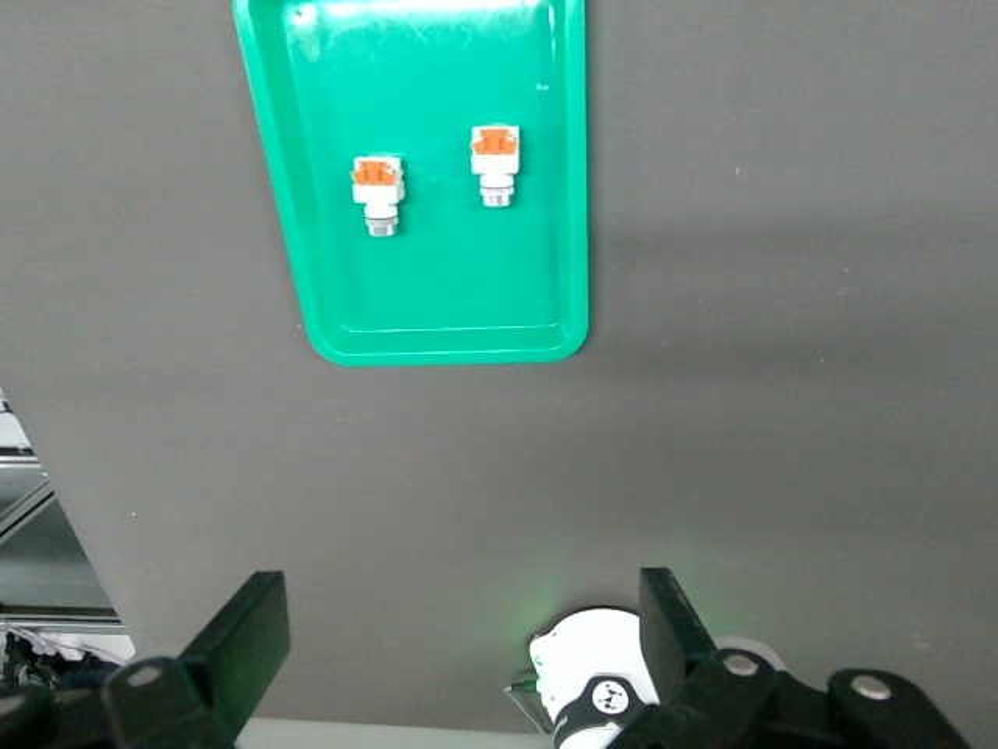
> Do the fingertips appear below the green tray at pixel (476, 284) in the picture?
Yes.
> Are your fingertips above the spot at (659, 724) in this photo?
Yes.
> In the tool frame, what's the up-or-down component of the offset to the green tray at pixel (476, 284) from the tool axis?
116 millimeters up.
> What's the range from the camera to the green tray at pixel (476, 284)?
564 millimeters.
